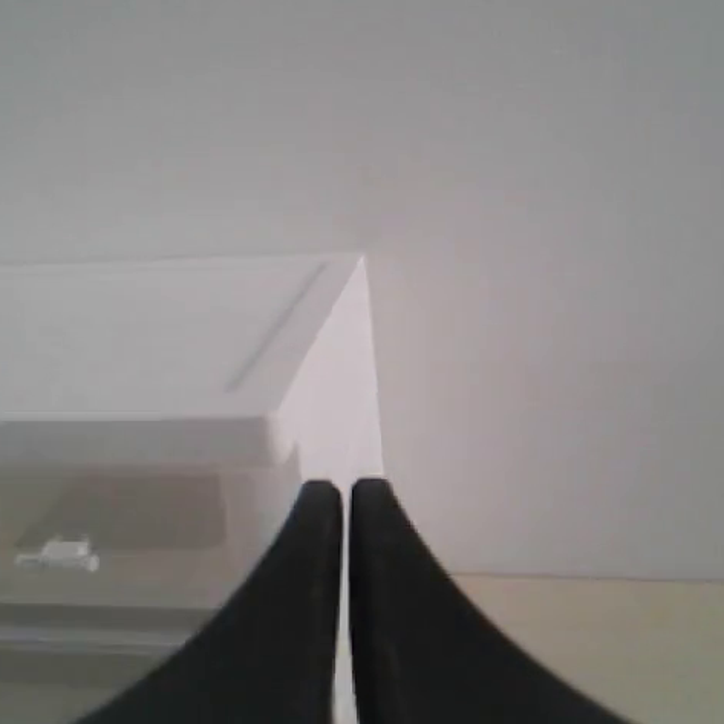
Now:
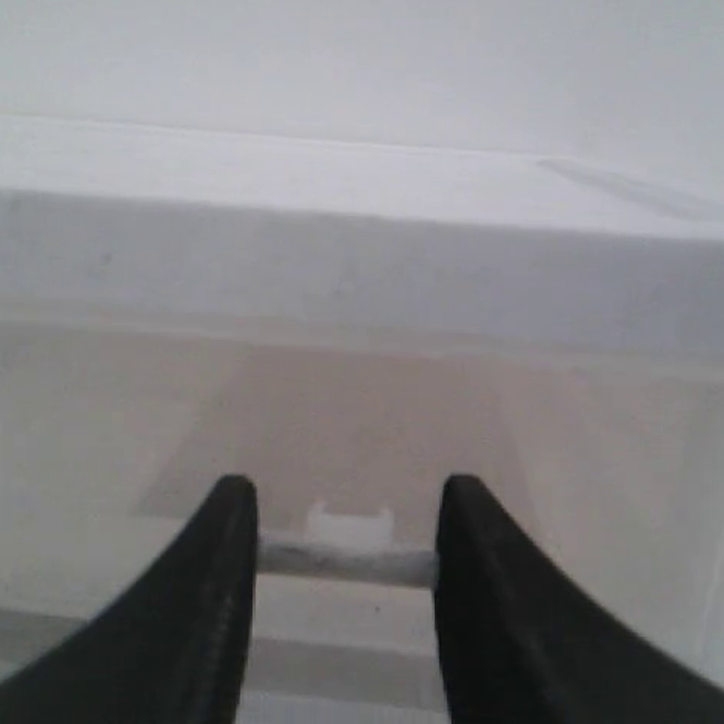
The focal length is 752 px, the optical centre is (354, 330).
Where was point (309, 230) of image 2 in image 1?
[24, 442]
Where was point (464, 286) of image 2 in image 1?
[94, 459]
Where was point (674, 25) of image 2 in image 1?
[418, 163]
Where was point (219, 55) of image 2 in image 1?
[116, 218]
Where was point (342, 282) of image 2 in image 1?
[43, 462]
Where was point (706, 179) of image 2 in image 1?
[465, 265]
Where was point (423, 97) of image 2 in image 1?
[258, 230]
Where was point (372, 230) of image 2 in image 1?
[49, 440]
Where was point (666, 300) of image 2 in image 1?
[177, 458]
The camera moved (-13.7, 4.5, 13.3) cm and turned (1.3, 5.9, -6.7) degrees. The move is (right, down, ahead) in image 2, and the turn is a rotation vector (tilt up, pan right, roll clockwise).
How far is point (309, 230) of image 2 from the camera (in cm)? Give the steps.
In image 1: (24, 442)
Lens distortion: small
Corrected for the turn = (24, 442) rotated by (-1.3, -5.9, 6.7) degrees = (-87, 420)
Parallax in x = -87 − 309 = -396 px
Pixels from centre = -87 − 354 = -441 px
Depth = (focal length × move right − pixels from centre × move ahead) ÷ parallax = (752 × (-13.7) − (-441) × 13.3) ÷ (-396) = (-10302.4 − (-5865.3)) ÷ (-396) = -4437.1 ÷ (-396) = 11.2 cm
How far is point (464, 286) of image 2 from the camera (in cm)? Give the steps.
In image 1: (94, 459)
Lens distortion: small
Corrected for the turn = (94, 459) rotated by (-1.3, -5.9, 6.7) degrees = (-12, 445)
Parallax in x = -12 − 464 = -476 px
Pixels from centre = -12 − 354 = -366 px
Depth = (focal length × move right − pixels from centre × move ahead) ÷ parallax = (752 × (-13.7) − (-366) × 13.3) ÷ (-476) = (-10302.4 − (-4867.8)) ÷ (-476) = -5434.6 ÷ (-476) = 11.4 cm
